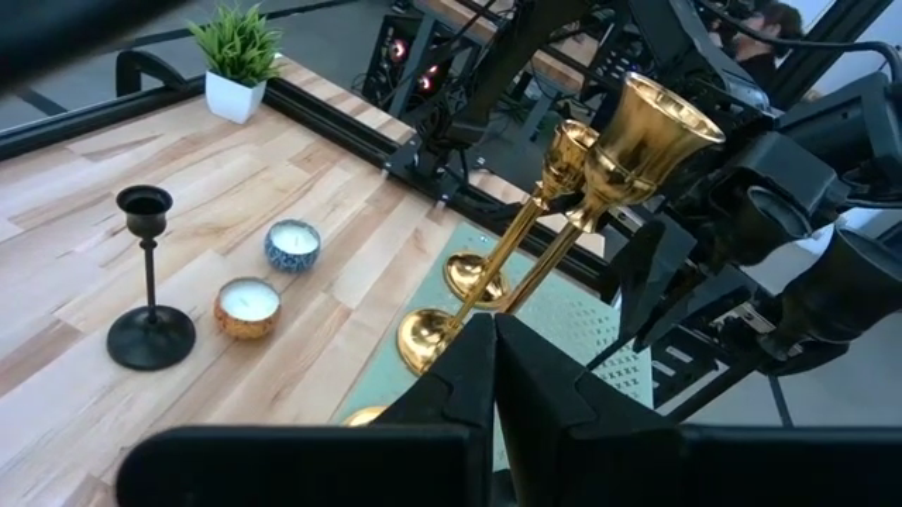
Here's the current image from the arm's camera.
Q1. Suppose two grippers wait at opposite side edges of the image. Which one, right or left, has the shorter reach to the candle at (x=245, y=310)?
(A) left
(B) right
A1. A

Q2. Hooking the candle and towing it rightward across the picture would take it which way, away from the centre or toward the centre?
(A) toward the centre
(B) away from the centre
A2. A

